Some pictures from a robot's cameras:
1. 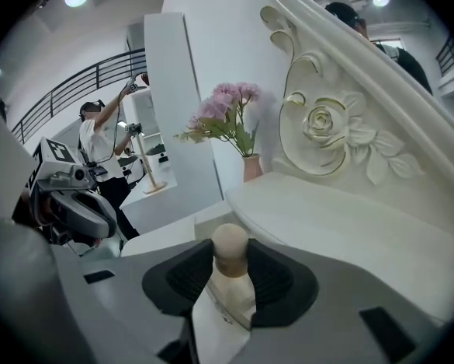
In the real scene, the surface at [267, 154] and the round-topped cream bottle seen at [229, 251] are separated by 26.2cm, point to point.
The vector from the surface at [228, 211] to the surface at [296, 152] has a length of 16.0cm.
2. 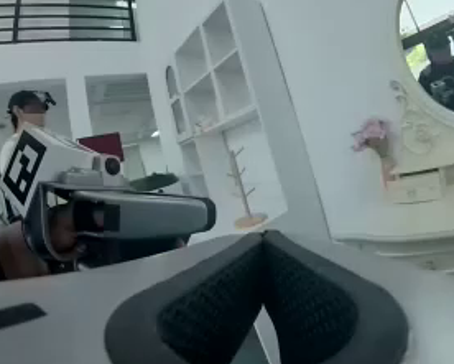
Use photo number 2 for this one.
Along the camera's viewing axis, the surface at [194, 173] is 184.6cm out.
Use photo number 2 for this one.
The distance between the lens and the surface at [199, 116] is 160.1cm.
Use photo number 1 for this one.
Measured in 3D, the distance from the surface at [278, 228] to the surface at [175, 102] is 69.0cm.
